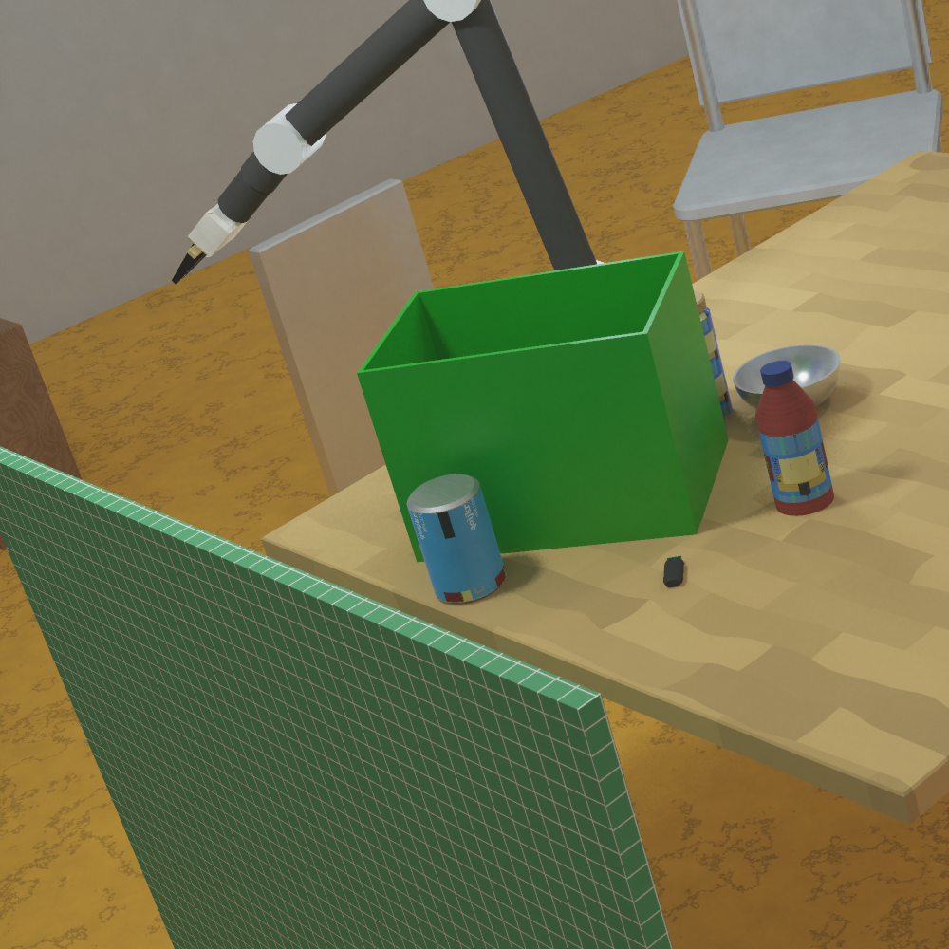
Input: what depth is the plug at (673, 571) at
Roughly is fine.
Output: 1.9 m.
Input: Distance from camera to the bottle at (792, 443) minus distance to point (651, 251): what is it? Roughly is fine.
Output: -2.6 m.
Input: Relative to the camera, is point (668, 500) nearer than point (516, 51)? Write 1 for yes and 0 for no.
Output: 1
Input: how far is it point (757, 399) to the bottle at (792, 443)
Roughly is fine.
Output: 0.2 m.
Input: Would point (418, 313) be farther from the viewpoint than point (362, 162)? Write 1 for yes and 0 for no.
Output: 0
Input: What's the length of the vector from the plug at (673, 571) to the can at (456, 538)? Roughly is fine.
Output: 0.2 m.
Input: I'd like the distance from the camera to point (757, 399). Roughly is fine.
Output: 2.1 m.
